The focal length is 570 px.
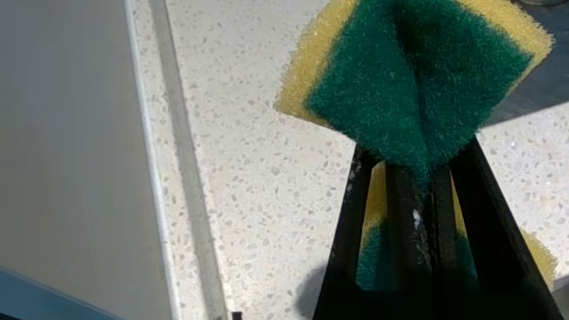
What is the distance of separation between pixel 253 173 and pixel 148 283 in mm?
103

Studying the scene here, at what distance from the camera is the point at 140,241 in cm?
25.9

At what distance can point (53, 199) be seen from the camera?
0.193 metres

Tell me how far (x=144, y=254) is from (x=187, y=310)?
0.034 metres

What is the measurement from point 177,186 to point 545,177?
0.655 ft

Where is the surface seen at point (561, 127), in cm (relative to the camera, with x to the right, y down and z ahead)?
(16.2, -1.9, 31.2)

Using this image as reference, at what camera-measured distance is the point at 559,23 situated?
0.617 metres

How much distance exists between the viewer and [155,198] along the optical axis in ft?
0.984

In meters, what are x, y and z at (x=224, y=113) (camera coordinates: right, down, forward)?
(-0.035, -0.028, 0.354)

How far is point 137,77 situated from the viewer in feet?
1.118

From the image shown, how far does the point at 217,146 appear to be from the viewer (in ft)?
1.138

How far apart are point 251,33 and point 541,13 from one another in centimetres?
42.0

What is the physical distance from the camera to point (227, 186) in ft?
1.110

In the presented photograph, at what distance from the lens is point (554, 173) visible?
0.302 m

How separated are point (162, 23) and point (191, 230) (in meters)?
0.149

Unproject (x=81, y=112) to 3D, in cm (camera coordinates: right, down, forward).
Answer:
(-8.0, -1.9, 24.2)

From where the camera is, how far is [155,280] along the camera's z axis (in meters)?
0.263
